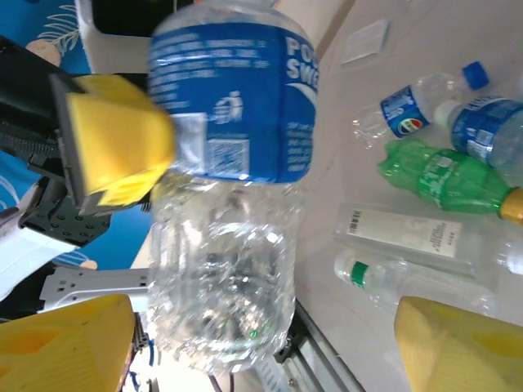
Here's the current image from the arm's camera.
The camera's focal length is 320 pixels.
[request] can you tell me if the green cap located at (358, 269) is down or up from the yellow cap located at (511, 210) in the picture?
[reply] Down
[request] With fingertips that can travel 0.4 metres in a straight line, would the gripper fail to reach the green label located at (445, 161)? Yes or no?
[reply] No
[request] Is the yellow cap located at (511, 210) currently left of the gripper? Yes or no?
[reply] No
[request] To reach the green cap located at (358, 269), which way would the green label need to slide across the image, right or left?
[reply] Left
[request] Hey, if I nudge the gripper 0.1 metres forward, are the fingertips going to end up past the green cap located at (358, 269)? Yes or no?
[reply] No
